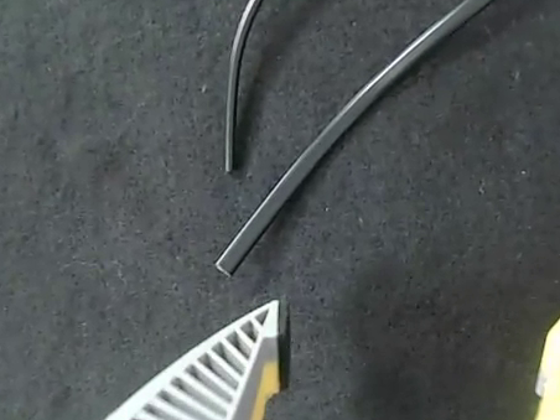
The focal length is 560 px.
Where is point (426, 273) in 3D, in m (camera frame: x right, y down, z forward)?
(0.038, 0.017, 0.145)

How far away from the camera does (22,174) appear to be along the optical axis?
0.20m

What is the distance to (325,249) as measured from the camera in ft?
0.51

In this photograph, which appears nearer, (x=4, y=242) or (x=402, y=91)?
(x=402, y=91)

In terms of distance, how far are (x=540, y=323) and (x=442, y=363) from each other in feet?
0.08

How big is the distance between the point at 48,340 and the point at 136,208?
49 millimetres

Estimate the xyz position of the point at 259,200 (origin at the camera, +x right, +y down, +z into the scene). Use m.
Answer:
(-0.006, -0.003, 0.166)

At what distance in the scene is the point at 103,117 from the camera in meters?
0.19

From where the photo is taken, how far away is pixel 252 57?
176 mm

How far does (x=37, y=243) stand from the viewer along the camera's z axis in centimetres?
18.8

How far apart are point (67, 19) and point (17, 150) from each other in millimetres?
49

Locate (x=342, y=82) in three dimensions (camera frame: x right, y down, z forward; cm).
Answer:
(1.8, -3.7, 16.4)

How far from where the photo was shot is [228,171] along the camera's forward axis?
169 mm

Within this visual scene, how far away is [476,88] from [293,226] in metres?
0.06

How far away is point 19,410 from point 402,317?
121mm

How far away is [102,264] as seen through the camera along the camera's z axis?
178 mm

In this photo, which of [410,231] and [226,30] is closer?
[410,231]

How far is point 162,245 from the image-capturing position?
0.17 m

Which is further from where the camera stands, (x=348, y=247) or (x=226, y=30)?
(x=226, y=30)

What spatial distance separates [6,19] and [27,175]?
62 millimetres

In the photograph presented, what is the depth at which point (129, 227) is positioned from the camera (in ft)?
0.58
